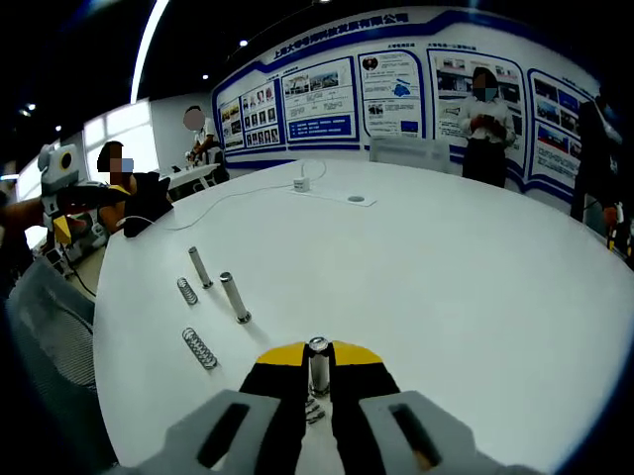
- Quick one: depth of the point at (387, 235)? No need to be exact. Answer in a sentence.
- The point at (387, 235) sits 33 centimetres from the camera.
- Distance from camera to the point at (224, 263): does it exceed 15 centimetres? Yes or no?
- Yes
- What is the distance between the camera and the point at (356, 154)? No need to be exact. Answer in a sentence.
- The depth at the point at (356, 154) is 223 centimetres.
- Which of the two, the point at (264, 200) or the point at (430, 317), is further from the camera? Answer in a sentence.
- Comparing the point at (430, 317) and the point at (264, 200), the more distant object is the point at (264, 200).
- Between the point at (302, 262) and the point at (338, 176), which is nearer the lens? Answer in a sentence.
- When the point at (338, 176) and the point at (302, 262) are compared by distance to the camera, the closer is the point at (302, 262).
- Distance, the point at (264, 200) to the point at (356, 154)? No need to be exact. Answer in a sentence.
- As the crow flies, the point at (264, 200) to the point at (356, 154) is 200 centimetres.
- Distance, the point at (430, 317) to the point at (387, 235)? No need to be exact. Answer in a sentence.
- The estimated distance from the point at (387, 235) to the point at (430, 317) is 17 centimetres.
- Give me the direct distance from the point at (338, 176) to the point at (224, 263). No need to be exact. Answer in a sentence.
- A straight line from the point at (338, 176) to the point at (224, 263) would be 55 centimetres long.
